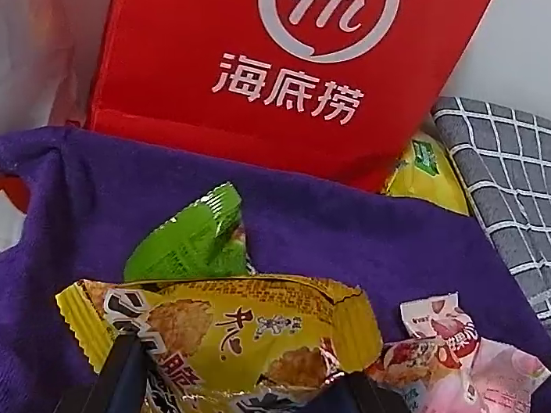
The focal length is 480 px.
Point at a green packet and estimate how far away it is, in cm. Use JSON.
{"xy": [198, 242], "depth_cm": 22.2}
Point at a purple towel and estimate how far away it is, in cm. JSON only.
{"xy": [98, 192], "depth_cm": 27.6}
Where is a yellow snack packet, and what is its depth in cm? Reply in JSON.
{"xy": [241, 351], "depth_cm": 10.4}
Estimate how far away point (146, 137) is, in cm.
29.0
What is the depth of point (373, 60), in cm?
27.8
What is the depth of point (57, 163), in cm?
24.9
